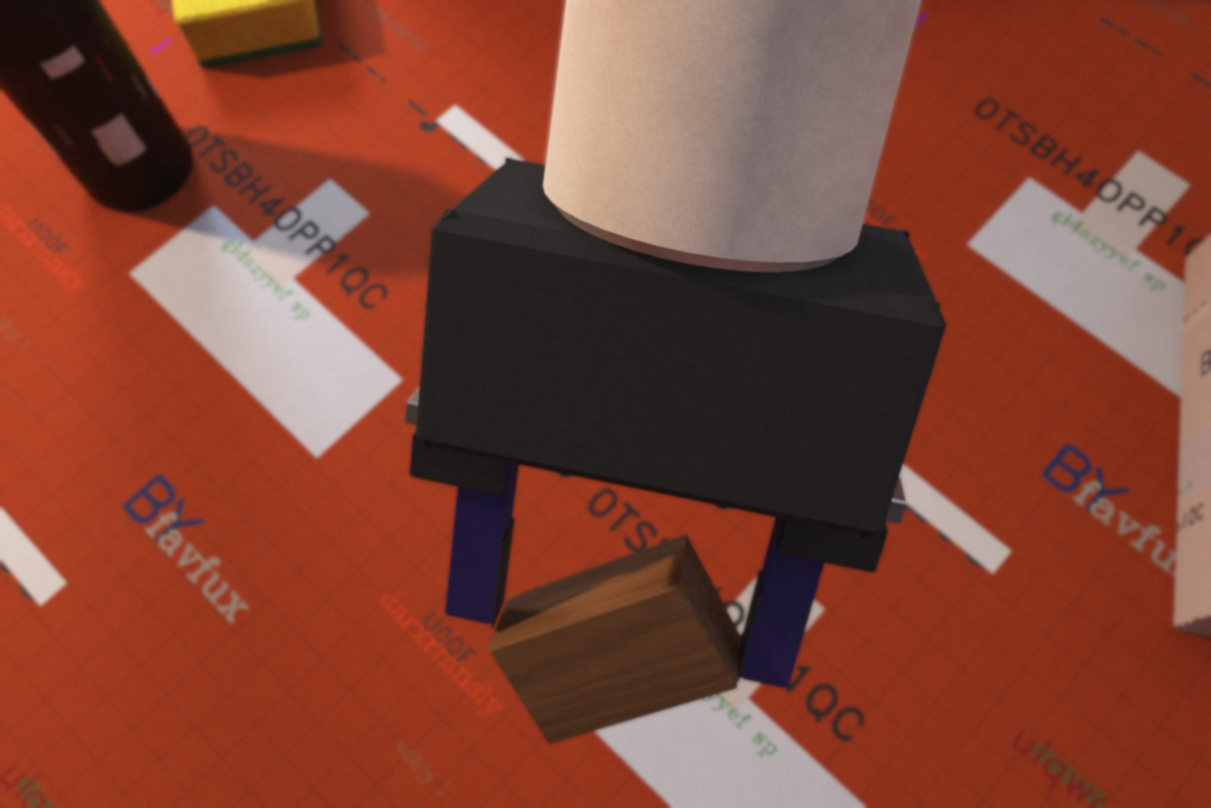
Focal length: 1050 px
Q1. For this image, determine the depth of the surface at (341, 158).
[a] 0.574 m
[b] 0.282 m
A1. [a]

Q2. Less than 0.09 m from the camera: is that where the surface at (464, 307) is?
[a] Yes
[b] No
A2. [b]

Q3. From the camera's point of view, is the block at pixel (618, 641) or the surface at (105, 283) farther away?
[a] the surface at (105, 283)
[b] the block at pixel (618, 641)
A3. [a]

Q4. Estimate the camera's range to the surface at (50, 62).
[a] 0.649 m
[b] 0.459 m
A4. [b]

